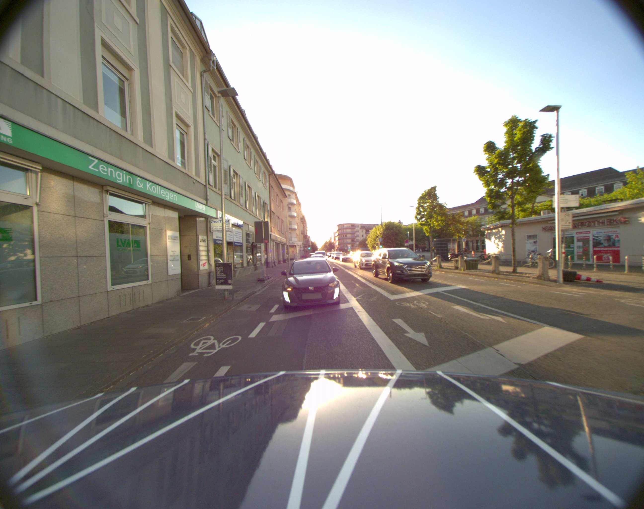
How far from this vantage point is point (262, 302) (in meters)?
8.30

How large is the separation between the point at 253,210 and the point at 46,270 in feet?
49.0

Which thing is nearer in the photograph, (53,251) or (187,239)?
(53,251)

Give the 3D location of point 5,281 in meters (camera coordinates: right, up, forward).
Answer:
(-5.77, -0.45, 4.11)

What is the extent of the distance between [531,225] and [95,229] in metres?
28.5

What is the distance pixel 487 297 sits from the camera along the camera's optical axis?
7496 millimetres

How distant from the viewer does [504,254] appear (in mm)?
22832

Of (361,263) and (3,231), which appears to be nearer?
(3,231)

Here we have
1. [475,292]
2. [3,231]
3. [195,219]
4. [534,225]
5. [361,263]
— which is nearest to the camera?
[3,231]

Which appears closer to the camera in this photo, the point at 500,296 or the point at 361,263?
the point at 500,296

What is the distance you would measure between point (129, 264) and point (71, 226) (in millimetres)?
1848

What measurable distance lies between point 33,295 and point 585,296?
14.4 metres

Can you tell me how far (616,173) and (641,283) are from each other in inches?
4177

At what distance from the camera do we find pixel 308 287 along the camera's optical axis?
20.1 feet

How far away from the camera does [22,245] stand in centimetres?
415

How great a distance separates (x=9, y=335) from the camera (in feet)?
12.5

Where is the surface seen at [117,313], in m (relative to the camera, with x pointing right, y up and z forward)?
(-5.34, -1.46, 5.88)

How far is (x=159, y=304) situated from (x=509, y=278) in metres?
15.4

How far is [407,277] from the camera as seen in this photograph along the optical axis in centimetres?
985

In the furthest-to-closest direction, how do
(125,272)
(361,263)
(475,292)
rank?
1. (361,263)
2. (475,292)
3. (125,272)

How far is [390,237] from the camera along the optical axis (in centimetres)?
4348

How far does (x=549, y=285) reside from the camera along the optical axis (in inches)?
365

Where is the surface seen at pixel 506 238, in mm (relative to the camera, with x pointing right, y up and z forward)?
(18107, 1778, 22319)
